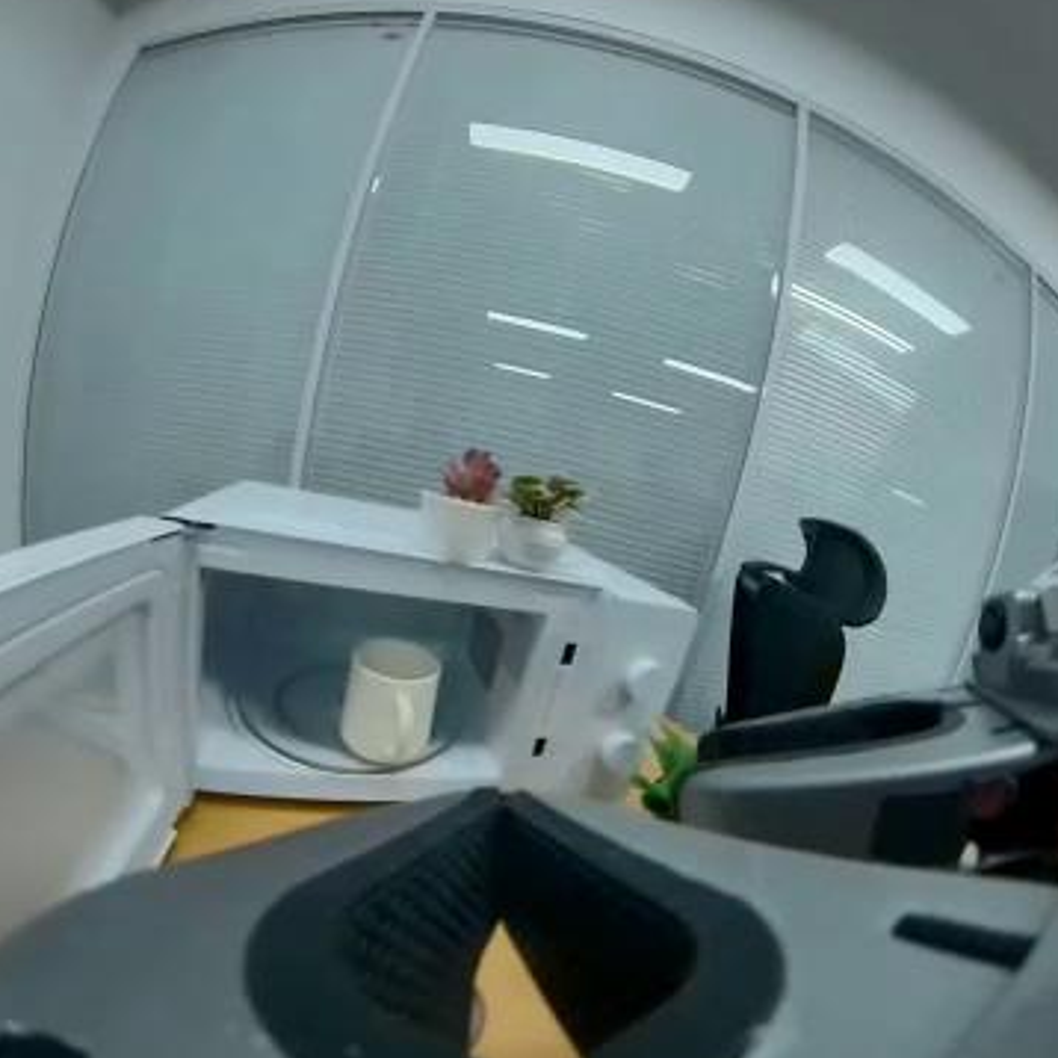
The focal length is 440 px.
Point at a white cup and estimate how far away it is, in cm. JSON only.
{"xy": [400, 725], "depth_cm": 36.7}
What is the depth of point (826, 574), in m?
0.756
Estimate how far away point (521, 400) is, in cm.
101.5
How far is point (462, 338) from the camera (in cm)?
98.5
